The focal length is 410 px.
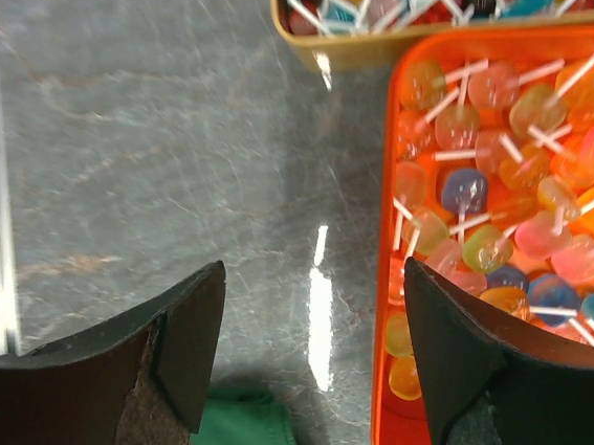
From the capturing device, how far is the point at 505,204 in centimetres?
18.7

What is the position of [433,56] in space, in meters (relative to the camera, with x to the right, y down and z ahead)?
(0.060, -0.073, 0.176)

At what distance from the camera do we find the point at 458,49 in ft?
0.553

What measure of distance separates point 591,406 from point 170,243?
213 mm

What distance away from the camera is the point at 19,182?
0.244 meters

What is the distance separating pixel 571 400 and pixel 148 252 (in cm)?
22.1

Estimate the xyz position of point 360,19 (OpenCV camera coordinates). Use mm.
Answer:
(29, -91, 180)

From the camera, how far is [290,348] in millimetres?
228

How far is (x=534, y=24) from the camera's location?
0.460 ft

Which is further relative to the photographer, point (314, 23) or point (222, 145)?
point (222, 145)

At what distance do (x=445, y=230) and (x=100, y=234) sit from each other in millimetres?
189

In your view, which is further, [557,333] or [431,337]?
[557,333]

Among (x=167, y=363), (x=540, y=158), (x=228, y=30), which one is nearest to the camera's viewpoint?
(x=167, y=363)

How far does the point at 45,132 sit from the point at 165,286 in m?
0.109

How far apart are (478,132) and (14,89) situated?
9.81 inches

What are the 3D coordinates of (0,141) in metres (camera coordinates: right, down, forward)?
(-0.170, -0.046, 0.242)

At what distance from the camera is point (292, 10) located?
180mm

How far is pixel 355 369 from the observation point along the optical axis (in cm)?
22.3

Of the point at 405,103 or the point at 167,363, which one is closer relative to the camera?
the point at 167,363

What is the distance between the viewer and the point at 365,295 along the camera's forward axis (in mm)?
216

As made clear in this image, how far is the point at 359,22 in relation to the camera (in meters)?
0.180

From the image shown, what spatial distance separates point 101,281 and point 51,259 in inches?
1.30

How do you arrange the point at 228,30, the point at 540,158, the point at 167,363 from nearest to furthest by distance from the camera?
the point at 167,363
the point at 540,158
the point at 228,30
